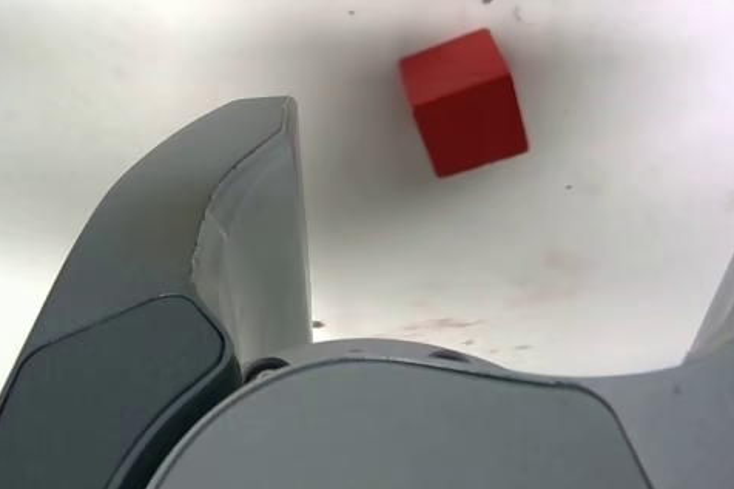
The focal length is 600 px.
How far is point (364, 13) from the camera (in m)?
0.25
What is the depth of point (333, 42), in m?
0.26
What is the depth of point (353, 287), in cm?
35.5
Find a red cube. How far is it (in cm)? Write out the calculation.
Position in the image: (458, 80)
Opposite edges: (444, 43), (485, 165)
Size in pixels = √((485 - 444)² + (165 - 43)²) = 129 px
Actual size ≈ 5.4 cm
Depth = focal length × actual size / size in pixels = 600 × 5.4 / 129 = 25.1 cm
